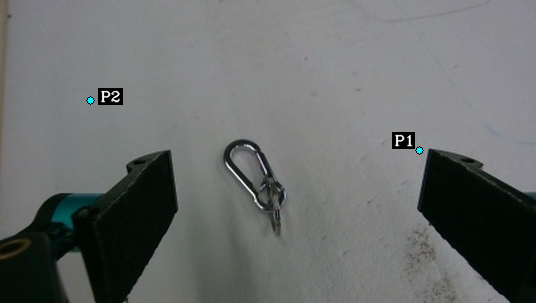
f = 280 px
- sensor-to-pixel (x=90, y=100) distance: 6.9 inches
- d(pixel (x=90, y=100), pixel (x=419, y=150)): 8.4 inches
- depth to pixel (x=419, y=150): 7.0 inches
